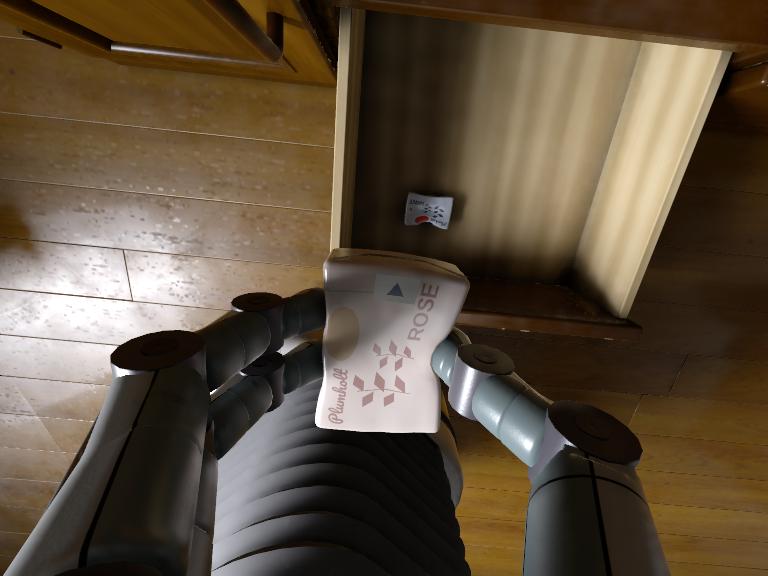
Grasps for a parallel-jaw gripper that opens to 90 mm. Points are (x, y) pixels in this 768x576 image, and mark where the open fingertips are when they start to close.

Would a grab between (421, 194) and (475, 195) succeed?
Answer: No

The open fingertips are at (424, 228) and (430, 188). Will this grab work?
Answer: Yes

